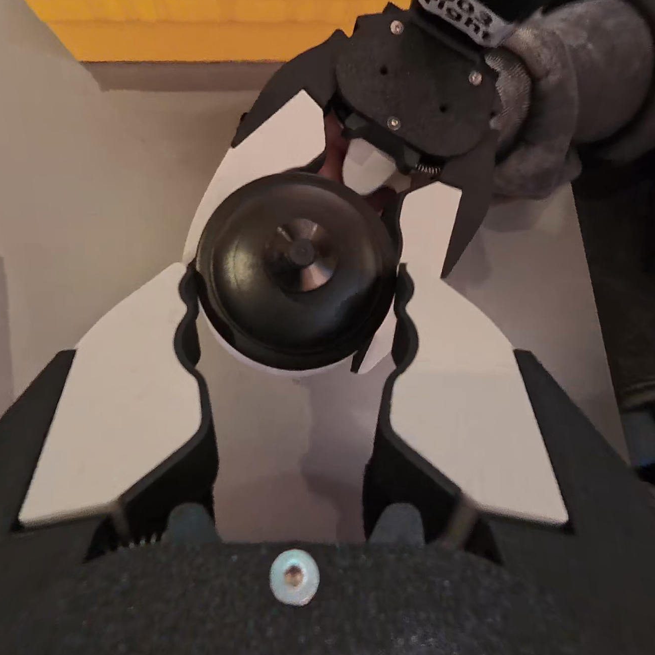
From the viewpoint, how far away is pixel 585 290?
380 mm

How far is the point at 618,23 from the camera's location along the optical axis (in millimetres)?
303

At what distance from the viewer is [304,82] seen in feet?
0.554

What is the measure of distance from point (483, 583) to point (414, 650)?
0.038ft

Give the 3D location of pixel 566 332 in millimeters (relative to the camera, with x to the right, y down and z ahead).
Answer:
(207, 2, 375)

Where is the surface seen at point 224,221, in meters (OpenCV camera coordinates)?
(-0.033, -0.034, 0.123)

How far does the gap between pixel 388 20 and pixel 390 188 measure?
0.077m

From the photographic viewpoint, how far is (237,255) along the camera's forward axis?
0.120 metres

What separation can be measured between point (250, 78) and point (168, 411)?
35.9 cm

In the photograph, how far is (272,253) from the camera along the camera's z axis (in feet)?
0.381

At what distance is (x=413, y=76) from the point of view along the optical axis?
171 millimetres

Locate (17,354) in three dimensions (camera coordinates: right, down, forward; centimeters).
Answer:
(-24.2, 2.0, 30.1)

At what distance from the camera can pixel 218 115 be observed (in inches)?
13.18

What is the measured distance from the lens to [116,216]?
317mm

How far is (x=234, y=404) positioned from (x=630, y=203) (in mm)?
439

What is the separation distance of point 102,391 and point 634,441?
1.766 feet

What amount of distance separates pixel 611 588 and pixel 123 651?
0.059 metres

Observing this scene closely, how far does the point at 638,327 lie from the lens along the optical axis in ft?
1.377
